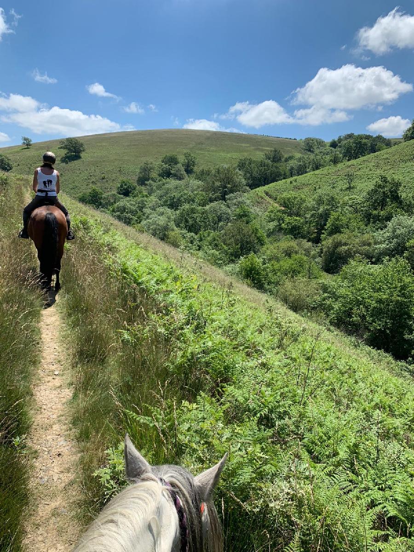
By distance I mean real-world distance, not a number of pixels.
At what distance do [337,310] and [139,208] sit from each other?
45.4 m

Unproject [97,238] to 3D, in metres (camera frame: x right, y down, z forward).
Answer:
(-3.55, -1.23, 9.11)

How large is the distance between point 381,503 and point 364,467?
46 cm

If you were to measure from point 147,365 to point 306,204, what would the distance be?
63.6 m

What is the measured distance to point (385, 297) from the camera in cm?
2397

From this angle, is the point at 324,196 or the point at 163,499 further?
the point at 324,196

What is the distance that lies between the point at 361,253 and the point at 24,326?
4494 centimetres

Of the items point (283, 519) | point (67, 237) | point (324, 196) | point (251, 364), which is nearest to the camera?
point (283, 519)

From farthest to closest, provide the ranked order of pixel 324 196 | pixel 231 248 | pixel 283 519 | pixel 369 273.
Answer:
pixel 324 196 > pixel 231 248 > pixel 369 273 > pixel 283 519

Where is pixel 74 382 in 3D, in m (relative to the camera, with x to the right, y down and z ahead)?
(-1.60, 1.28, 3.38)

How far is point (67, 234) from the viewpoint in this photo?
6711 mm

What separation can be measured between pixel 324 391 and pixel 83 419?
4.26 meters

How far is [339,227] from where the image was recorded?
163 feet

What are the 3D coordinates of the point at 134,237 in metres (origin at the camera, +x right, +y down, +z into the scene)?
(-4.16, -2.19, 15.98)

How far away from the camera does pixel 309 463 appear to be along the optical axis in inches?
91.7

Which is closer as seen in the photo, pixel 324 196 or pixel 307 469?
pixel 307 469

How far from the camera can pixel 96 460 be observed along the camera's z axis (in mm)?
2428

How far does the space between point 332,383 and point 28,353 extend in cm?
568

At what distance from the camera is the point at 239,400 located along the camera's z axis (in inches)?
116

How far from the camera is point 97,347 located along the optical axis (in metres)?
3.85

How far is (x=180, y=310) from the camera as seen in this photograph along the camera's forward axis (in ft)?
14.9

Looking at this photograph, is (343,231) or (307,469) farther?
(343,231)

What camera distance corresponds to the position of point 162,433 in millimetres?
2383
